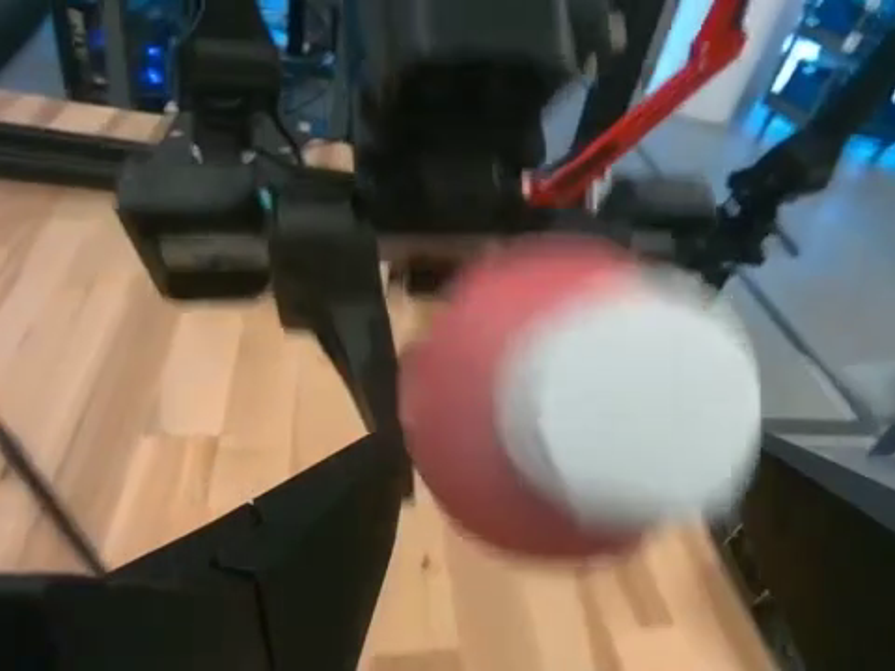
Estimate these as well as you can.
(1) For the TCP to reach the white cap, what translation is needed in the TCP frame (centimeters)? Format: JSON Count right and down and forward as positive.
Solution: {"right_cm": 0.2, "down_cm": -2.6, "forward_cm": -3.6}
